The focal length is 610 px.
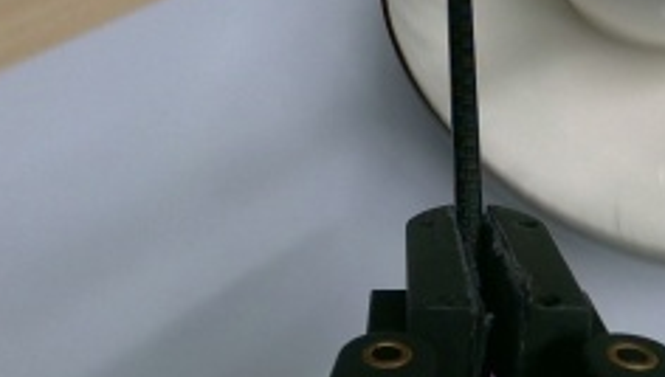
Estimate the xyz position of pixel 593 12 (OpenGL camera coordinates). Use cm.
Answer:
(7.7, 5.3, -17.5)

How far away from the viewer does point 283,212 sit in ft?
0.60

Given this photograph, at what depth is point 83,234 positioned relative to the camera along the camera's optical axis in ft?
0.59

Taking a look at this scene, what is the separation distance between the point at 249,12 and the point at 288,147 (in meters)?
0.06

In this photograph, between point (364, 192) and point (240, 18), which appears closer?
point (364, 192)

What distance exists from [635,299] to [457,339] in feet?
0.38

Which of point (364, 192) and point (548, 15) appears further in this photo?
point (548, 15)

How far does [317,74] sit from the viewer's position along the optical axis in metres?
0.20

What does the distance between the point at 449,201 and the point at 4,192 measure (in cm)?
12.8

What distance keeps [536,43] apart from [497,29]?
0.046 ft

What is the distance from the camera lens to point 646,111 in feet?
0.62

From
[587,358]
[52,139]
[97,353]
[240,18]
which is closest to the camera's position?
[587,358]

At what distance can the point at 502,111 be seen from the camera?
7.43 inches

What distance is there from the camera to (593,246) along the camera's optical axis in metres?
0.17

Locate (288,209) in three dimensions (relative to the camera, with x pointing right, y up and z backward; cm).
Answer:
(-1.2, -0.6, -18.2)

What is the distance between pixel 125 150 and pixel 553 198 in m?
0.13

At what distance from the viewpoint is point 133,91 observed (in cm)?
20.3

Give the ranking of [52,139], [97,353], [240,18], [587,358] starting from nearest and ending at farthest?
[587,358] < [97,353] < [52,139] < [240,18]

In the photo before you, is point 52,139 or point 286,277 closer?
point 286,277

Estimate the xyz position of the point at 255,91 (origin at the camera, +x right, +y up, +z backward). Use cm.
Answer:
(-2.4, 3.1, -20.2)

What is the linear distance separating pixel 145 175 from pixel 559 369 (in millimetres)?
145

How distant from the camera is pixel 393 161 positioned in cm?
18.9

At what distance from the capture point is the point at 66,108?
20.1 centimetres
